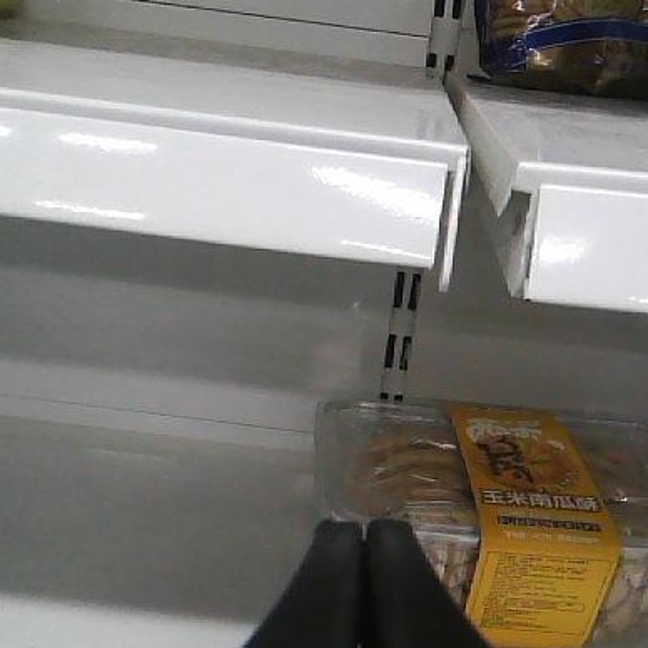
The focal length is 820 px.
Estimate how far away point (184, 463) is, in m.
0.627
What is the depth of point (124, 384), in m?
0.645
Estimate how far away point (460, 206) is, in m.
0.220
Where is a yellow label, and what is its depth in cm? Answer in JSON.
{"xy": [551, 535], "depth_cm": 42.6}
